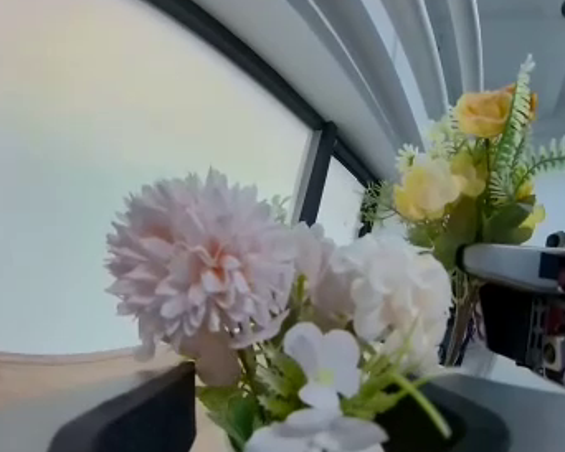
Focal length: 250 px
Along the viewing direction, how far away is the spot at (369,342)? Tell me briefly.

I'd say 71 mm.

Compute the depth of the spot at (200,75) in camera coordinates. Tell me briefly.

About 856 mm.

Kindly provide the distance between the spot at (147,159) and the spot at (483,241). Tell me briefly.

Roughly 891 mm in a straight line.

